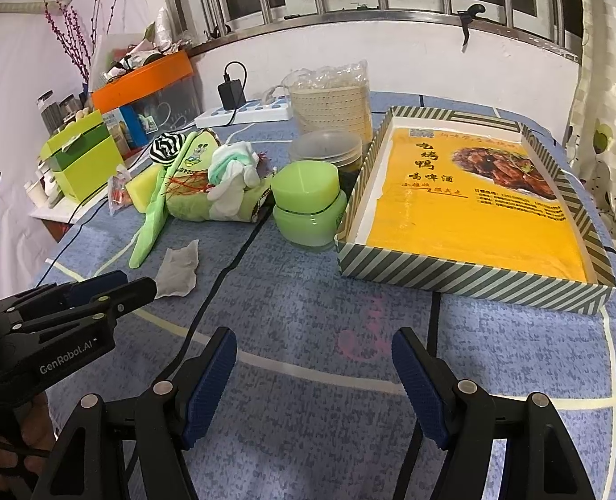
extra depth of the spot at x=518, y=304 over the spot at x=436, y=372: 77 millimetres
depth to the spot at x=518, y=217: 205 millimetres
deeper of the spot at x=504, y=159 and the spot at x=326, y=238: the spot at x=504, y=159
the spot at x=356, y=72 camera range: 230 millimetres
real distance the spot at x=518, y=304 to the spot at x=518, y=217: 101 millimetres
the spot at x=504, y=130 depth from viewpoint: 318 millimetres
